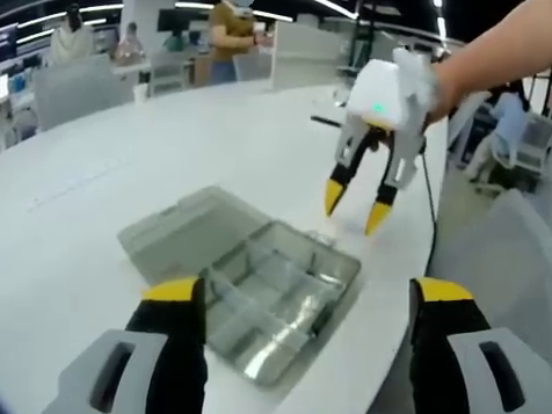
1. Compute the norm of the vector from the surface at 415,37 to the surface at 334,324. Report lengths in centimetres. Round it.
550
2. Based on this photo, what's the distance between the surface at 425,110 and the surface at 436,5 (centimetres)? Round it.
511
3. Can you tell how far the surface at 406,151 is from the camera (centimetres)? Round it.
23
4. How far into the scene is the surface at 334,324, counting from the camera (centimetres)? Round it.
24
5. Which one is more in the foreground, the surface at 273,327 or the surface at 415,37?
surface at 273,327
